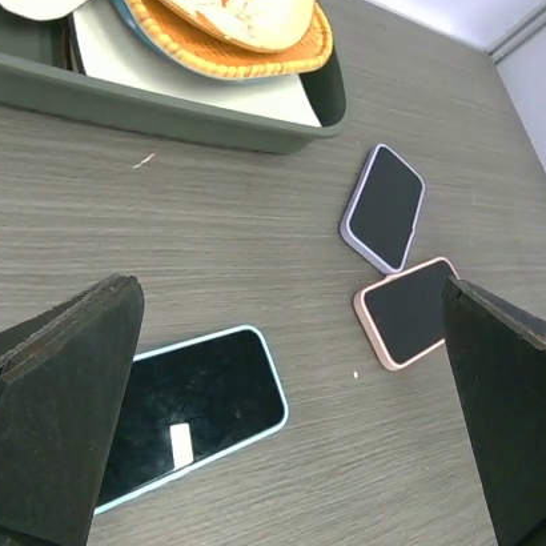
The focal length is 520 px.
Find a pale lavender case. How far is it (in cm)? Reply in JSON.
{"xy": [352, 240], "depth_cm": 48.4}
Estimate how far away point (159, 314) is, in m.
0.353
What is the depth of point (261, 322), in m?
0.397
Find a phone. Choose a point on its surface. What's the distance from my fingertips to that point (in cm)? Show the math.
Where the fingertips would meet: at (290, 293), depth ≈ 14.9 cm
Phone: at (204, 396), depth ≈ 33.5 cm
Ahead = object depth − fingertip depth = 33.5 − 14.9 = 18.6 cm
Right of the fingertips ≈ -6.0 cm
Down from the fingertips ≈ 8.9 cm
Total distance = √(ahead² + right² + down²) = √(18.6² + (-6.0)² + 8.9²) = 21.5 cm
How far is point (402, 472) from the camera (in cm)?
40.9
